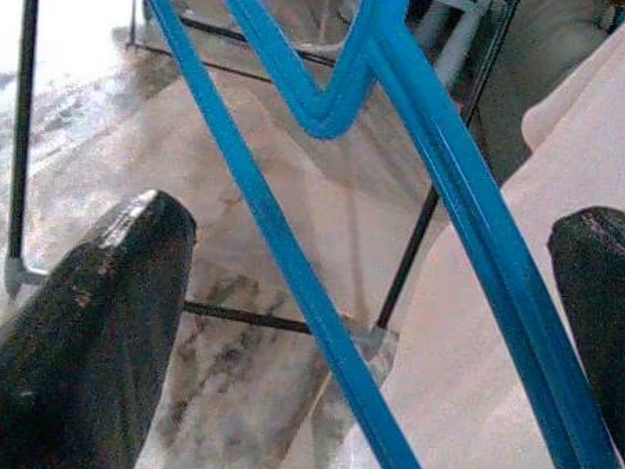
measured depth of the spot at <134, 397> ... 3 in
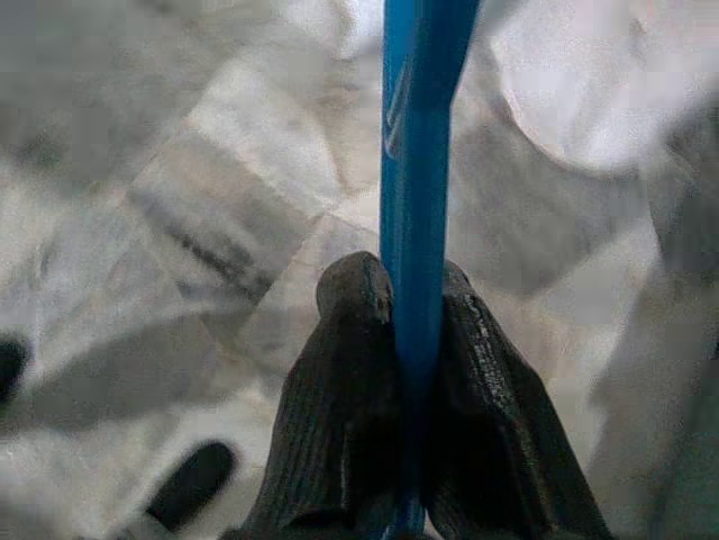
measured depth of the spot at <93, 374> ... 25 in
